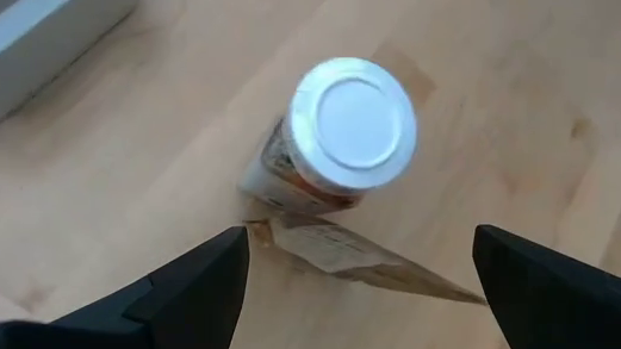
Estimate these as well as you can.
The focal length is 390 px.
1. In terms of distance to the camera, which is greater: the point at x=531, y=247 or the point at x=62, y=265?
The point at x=62, y=265
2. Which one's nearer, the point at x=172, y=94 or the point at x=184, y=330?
The point at x=184, y=330
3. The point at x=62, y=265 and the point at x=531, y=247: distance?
Approximately 0.198m
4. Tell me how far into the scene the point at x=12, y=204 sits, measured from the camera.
Approximately 0.184m
